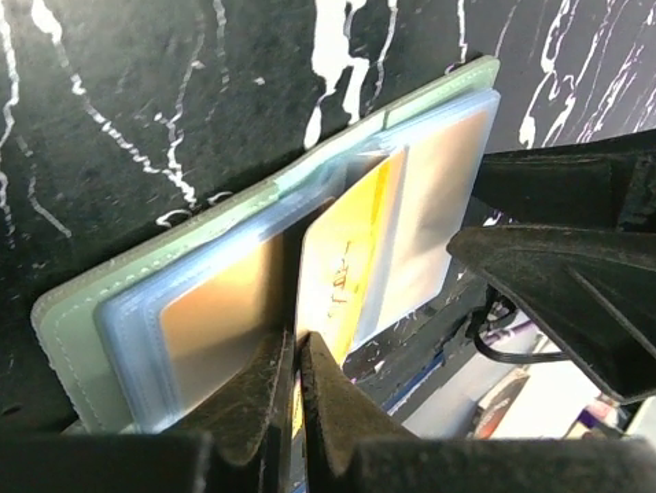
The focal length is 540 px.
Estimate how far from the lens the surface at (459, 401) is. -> 55.2 cm
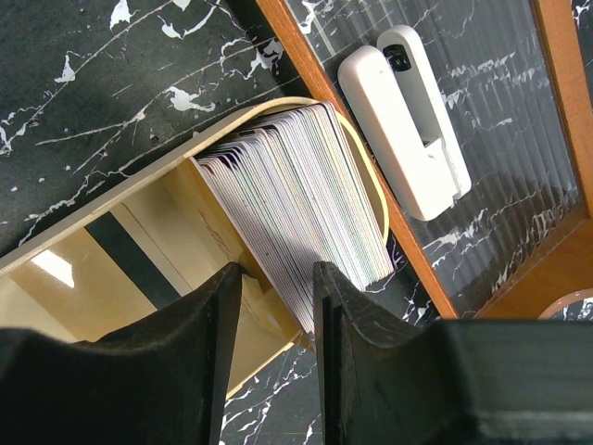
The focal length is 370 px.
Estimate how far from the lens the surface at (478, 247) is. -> 28.3 cm
